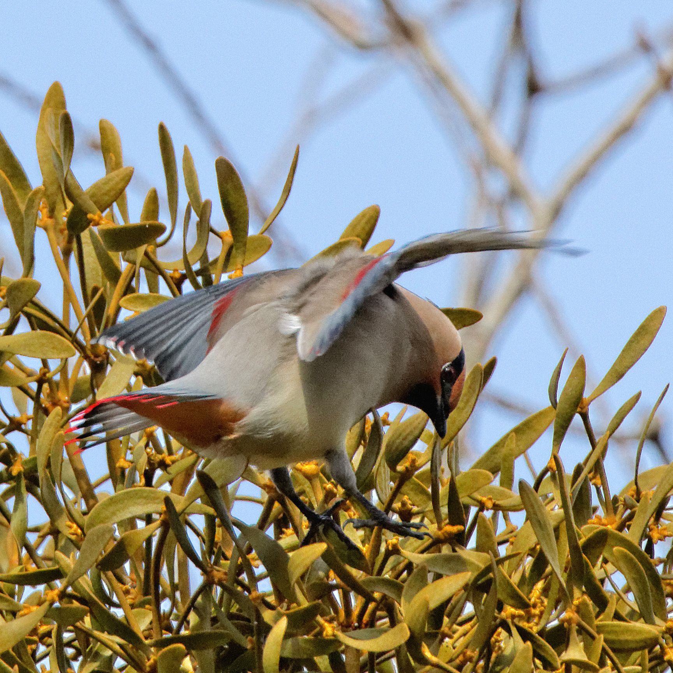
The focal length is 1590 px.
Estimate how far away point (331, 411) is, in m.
0.538
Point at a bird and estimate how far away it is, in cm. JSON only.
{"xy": [297, 363], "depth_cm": 54.6}
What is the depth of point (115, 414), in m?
0.492
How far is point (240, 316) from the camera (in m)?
0.566
